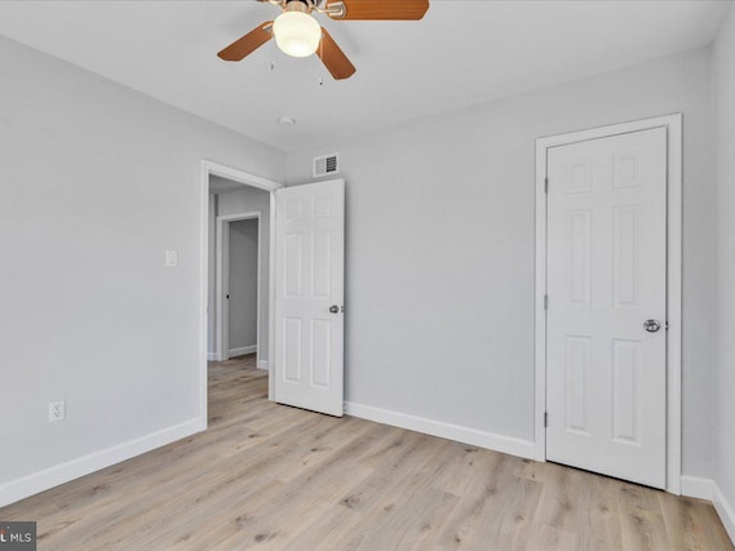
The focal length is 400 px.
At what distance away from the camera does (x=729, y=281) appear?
1.98 metres

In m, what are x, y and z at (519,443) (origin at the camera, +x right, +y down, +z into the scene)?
(1.04, 1.15, 2.78)

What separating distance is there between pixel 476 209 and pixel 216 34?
198 cm

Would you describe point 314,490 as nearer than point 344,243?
Yes

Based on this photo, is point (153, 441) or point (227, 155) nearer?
point (153, 441)

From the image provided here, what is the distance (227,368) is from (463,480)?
3844 millimetres

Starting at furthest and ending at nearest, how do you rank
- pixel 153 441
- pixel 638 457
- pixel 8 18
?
1. pixel 153 441
2. pixel 638 457
3. pixel 8 18

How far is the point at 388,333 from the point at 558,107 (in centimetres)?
206

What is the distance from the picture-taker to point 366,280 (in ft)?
11.6

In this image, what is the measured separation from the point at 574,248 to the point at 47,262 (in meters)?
3.18

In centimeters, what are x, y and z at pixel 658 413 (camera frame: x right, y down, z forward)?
(166, 79, 235)

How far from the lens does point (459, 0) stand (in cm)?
190

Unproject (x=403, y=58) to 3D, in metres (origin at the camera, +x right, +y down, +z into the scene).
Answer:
(0.21, -1.28, 2.39)

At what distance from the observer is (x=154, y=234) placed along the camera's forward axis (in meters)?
2.87

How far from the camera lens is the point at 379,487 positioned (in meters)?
2.36

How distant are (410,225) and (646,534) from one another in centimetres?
233

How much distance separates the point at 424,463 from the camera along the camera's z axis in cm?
266

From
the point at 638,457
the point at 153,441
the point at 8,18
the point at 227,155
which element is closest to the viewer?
the point at 8,18

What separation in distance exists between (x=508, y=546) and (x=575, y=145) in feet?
7.59

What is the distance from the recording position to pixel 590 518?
2064 mm

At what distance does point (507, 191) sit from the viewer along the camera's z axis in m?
2.86

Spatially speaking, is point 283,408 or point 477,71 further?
point 283,408

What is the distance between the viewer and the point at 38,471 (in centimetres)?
225
